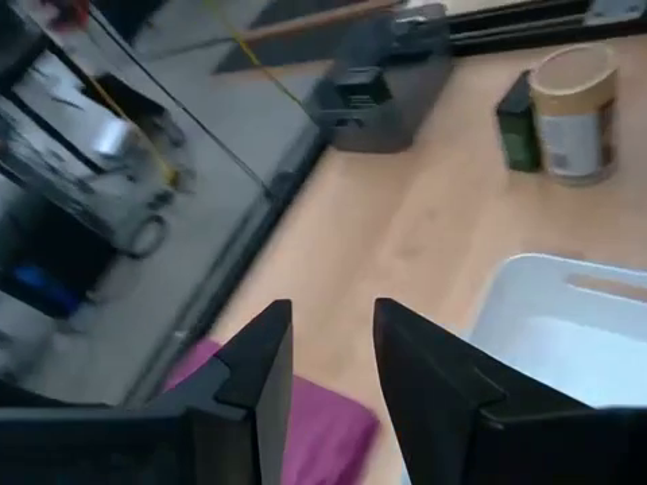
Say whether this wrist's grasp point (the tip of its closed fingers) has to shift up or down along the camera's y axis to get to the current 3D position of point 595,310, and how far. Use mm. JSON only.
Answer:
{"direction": "down", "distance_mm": 28}

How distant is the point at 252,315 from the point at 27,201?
2134 mm

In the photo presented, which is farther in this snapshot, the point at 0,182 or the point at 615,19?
the point at 0,182

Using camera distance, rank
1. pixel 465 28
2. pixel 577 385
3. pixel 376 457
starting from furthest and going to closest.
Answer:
pixel 465 28
pixel 376 457
pixel 577 385

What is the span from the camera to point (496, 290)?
321 millimetres

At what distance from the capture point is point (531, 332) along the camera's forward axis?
360 millimetres

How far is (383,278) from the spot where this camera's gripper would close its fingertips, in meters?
0.356

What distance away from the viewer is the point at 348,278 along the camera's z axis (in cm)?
48.1

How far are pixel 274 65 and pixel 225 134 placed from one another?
634mm

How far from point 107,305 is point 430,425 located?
242.4cm

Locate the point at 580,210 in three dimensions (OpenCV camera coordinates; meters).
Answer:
(0.228, -0.028, 0.409)

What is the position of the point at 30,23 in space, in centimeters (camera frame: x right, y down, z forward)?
(-169.5, -126.8, 237.5)

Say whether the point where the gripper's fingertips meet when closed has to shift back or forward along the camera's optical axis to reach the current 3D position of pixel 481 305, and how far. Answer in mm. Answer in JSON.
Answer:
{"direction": "forward", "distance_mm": 197}

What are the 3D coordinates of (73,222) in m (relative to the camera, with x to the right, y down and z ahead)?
(-1.324, -0.104, 2.196)

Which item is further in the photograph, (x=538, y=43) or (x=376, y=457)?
(x=538, y=43)

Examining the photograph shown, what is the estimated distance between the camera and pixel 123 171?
9.922 ft

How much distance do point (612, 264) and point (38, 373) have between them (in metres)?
2.538

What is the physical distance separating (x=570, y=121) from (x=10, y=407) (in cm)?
177.9

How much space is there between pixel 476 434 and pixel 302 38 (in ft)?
10.482

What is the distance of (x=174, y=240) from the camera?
7.379 ft

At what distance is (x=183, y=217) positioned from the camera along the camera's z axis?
7.653 ft

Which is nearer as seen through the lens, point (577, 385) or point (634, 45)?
point (577, 385)

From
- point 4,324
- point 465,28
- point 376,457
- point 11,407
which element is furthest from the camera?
point 4,324

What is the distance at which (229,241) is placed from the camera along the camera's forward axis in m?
2.022

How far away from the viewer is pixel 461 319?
0.397 metres

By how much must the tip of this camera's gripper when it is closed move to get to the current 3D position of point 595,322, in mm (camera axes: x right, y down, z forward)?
(196, 38, 223)

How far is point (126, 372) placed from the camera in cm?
182.2
